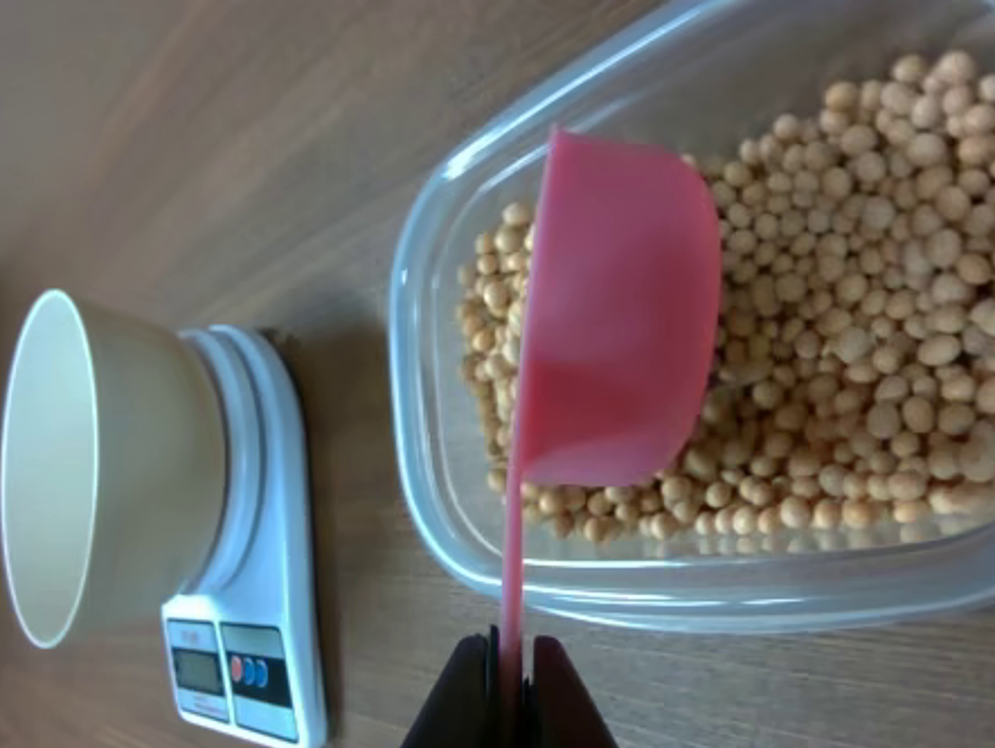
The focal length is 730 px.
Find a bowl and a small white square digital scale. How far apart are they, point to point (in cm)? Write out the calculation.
Bowl: at (716, 66), depth ≈ 14.8 cm
Small white square digital scale: at (241, 640), depth ≈ 36.9 cm
Difference across the image ≈ 26.0 cm
Depth difference = 36.9 - 14.8 = 22.1 cm
Distance = sqrt(difference across the image^2 + depth difference^2) = sqrt(26.0^2 + 22.1^2) = 34.1 cm
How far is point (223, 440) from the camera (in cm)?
34.2
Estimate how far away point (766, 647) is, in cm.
19.8
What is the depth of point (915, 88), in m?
0.142
